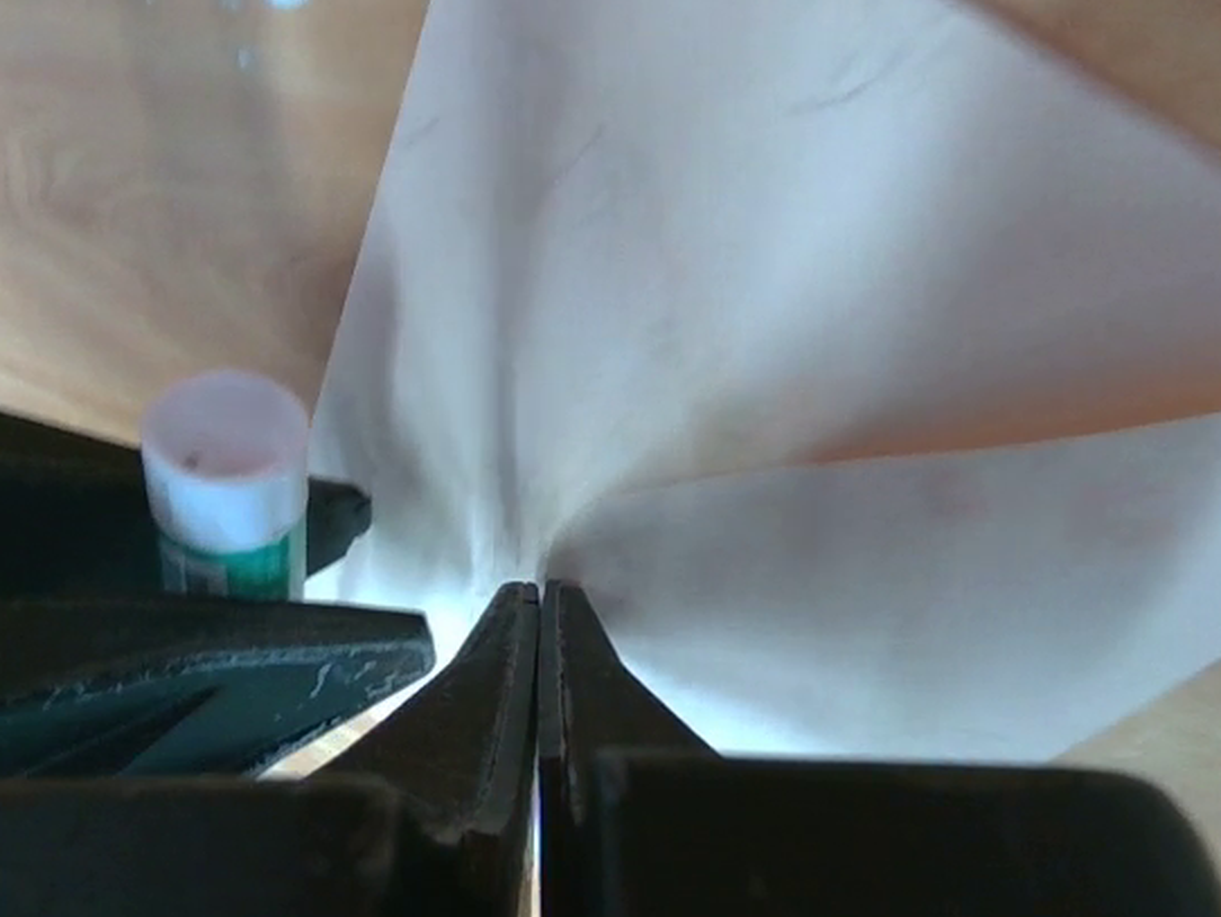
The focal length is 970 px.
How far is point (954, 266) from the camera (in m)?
0.096
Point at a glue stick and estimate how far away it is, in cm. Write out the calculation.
Location: (226, 426)
Edges: (225, 372), (225, 595)
Size in the image = 595 − 372 = 223 px
Real size ≈ 2.8 cm
Distance = focal length × real size ÷ size in the image = 970 × 2.8 ÷ 223 = 12.2 cm
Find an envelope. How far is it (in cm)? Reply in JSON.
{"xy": [848, 354], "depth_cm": 10.6}
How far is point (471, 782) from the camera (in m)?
0.075
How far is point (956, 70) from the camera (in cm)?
8.8
